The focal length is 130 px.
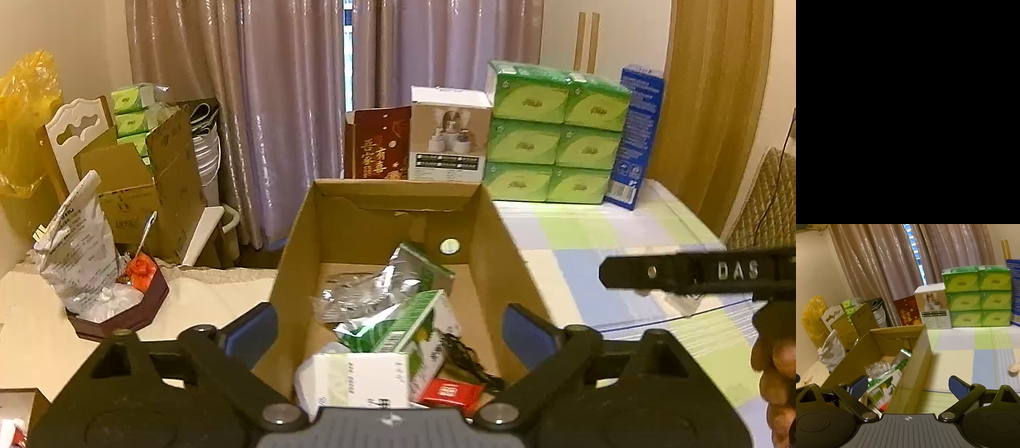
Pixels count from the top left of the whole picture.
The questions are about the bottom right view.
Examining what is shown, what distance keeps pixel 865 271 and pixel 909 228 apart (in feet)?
2.563

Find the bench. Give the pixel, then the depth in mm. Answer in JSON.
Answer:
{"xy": [971, 360], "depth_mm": 380}

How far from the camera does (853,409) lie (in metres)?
0.059

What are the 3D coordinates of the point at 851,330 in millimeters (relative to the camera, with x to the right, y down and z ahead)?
(-477, -55, 1069)

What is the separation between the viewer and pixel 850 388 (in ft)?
0.299

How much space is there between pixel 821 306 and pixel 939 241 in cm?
139.0

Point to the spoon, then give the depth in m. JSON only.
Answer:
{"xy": [1013, 367], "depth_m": 0.288}

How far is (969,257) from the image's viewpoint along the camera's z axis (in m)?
1.063

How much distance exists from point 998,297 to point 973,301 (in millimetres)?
105

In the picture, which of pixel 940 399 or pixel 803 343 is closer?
pixel 940 399

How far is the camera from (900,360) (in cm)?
41.8

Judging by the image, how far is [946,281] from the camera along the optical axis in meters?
0.452

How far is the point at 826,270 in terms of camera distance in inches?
55.98

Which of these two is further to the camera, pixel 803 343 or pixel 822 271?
pixel 822 271

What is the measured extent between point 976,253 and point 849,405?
4.772ft

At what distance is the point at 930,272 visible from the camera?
1270mm

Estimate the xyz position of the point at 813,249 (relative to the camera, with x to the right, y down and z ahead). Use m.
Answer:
(-1.239, -1.173, 1.152)

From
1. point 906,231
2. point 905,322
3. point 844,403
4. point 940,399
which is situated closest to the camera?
point 844,403

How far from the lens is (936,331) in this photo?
581 mm
